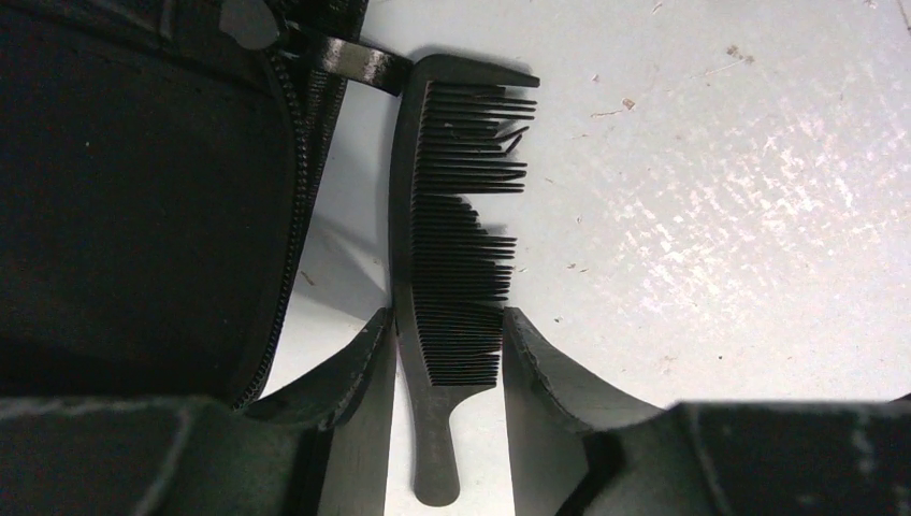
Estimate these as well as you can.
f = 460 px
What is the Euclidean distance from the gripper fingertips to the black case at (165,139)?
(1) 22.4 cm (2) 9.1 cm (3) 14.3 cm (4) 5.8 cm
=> (2) 9.1 cm
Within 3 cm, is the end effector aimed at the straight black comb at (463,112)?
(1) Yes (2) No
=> (2) No
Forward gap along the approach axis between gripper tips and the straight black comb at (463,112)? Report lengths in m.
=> 0.015 m.
